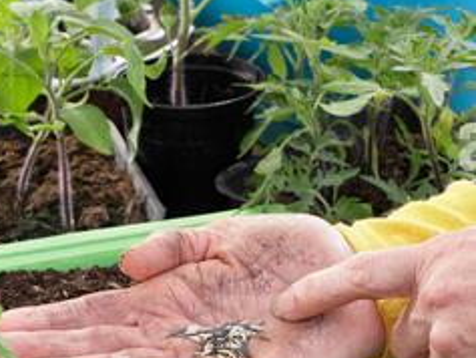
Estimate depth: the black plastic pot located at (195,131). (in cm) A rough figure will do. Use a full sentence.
Seen from the camera, the black plastic pot located at (195,131) lies at a depth of 137 cm.
